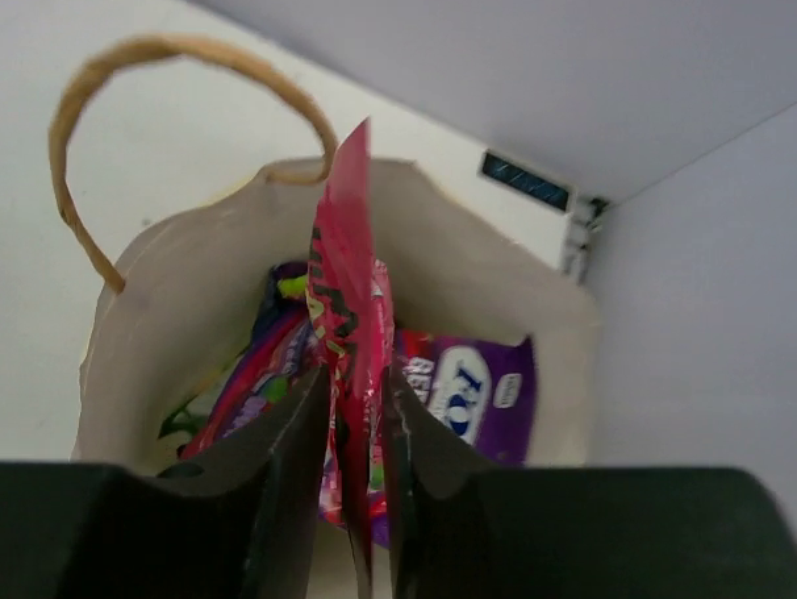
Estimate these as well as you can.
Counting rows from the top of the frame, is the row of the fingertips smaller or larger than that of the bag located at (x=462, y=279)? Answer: larger
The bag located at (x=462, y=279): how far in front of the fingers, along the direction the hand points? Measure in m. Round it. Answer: roughly 0.11 meters
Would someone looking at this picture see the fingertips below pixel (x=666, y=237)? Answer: yes
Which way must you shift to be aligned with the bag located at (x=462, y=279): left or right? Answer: right
